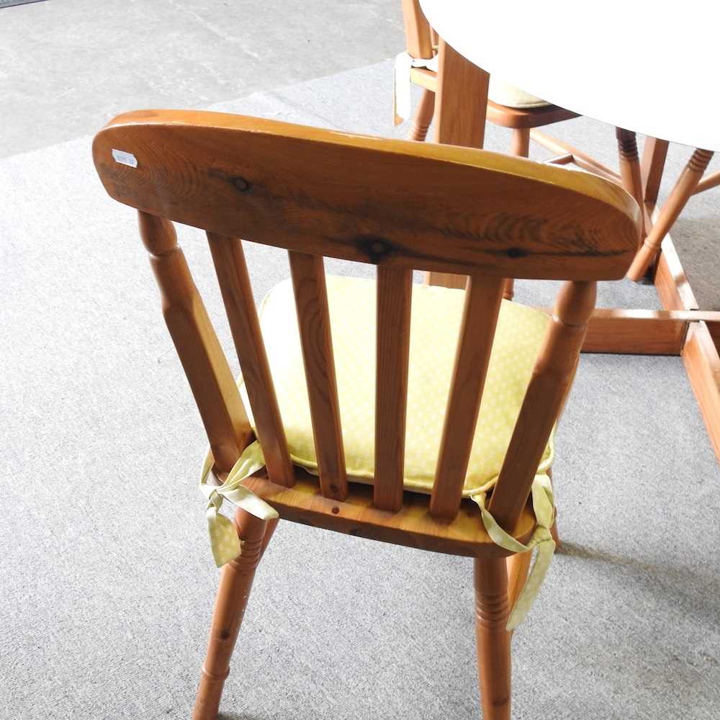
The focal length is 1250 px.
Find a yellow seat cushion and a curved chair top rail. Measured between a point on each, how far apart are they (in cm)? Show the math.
Yellow seat cushion: pixel (422, 377), depth ≈ 133.2 cm
Curved chair top rail: pixel (369, 196), depth ≈ 93.7 cm
Difference in the image plane ≈ 15.3 cm
Depth difference = 133.2 − 93.7 = 39.5 cm
Straight-line distance = √(difference in the image plane² + depth difference²) = √(15.3² + 39.5²) = 42.4 cm
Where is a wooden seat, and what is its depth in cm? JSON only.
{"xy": [387, 522], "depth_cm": 123.2}
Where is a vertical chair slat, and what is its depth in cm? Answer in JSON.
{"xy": [196, 345], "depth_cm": 115.9}
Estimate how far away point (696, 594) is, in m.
1.70
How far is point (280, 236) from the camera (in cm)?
98.8
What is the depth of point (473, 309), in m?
1.01
